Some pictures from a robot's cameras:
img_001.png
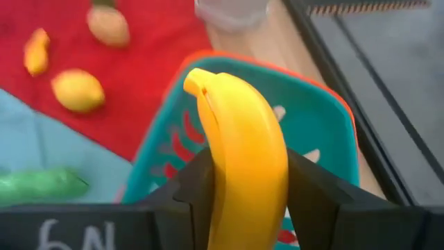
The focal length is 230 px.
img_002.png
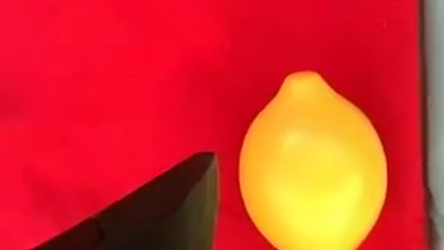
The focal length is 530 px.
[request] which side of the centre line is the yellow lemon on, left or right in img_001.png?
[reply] left
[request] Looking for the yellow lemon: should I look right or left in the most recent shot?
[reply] right
